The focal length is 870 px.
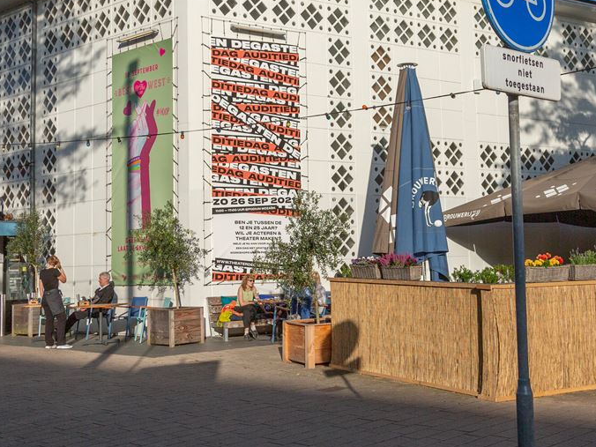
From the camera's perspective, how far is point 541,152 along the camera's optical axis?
21.3 metres

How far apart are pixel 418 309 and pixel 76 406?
154 inches

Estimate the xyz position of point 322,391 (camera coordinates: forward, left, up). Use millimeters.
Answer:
(10092, -289, -1915)

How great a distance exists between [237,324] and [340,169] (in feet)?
12.8

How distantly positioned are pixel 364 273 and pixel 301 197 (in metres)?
4.38

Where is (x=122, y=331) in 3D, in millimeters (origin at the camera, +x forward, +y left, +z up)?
(17602, 3471, -2132)

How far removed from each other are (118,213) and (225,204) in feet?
8.71

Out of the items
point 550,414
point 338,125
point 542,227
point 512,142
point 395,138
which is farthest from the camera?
point 542,227

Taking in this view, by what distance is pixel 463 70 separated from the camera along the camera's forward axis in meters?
19.8

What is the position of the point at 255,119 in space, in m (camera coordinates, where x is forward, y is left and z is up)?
(16.72, 0.82, 2.02)

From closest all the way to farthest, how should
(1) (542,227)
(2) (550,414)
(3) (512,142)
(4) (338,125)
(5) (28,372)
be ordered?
(3) (512,142)
(2) (550,414)
(5) (28,372)
(4) (338,125)
(1) (542,227)

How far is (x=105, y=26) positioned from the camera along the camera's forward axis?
18.5 metres

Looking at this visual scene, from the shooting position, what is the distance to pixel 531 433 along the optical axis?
3925mm

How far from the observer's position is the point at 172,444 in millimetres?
7581

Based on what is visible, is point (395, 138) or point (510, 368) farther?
point (395, 138)

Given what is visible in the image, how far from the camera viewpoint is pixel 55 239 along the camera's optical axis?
19368 mm

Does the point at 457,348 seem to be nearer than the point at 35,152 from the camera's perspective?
Yes

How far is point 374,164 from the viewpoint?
18129mm

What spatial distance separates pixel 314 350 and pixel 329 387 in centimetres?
158

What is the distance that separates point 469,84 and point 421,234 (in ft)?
22.4

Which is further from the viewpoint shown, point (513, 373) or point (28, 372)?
point (28, 372)

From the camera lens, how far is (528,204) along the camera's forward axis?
15.1m

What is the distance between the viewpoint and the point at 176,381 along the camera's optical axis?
11.3 m
